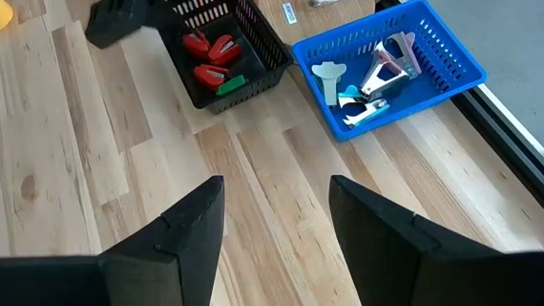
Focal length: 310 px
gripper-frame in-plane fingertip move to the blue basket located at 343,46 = right by 0.091 metres, up by 0.026 metres
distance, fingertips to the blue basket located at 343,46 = 0.278 metres
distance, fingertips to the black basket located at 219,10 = 0.341 metres
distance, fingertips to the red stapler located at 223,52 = 0.295 metres
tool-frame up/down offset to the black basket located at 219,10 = up by 0.065 metres
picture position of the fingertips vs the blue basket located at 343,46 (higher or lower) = lower
